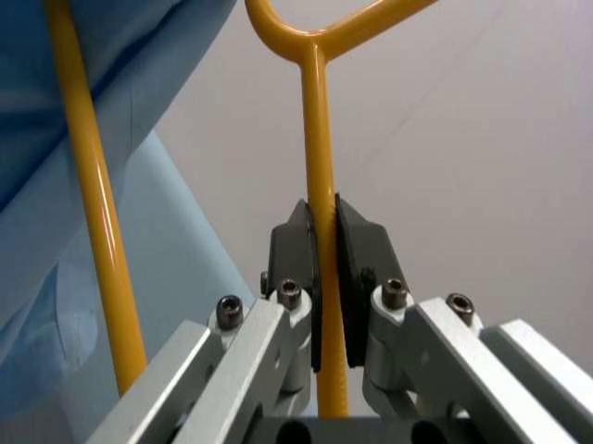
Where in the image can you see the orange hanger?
(318, 139)

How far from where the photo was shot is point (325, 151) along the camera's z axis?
0.428ft

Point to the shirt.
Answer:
(121, 55)
